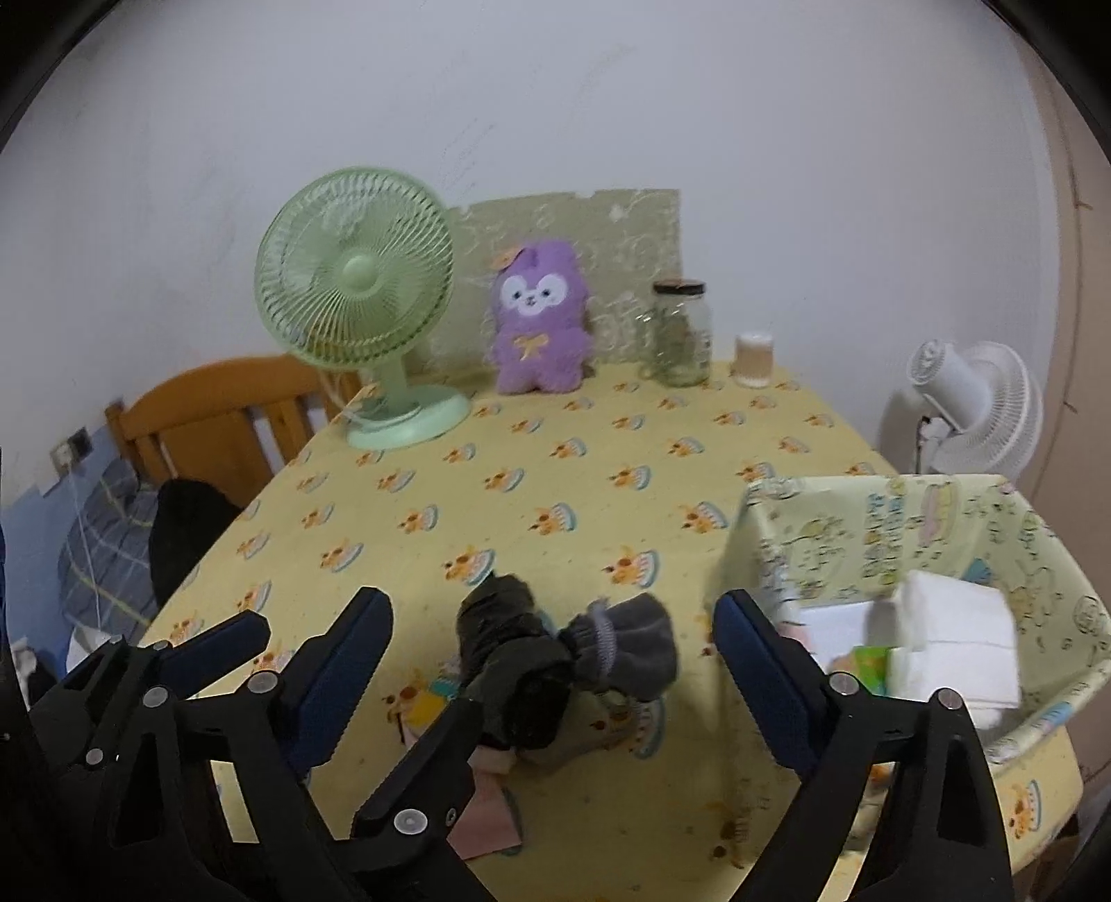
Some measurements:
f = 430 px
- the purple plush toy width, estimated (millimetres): 122
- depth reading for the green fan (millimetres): 339
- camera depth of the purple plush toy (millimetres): 544
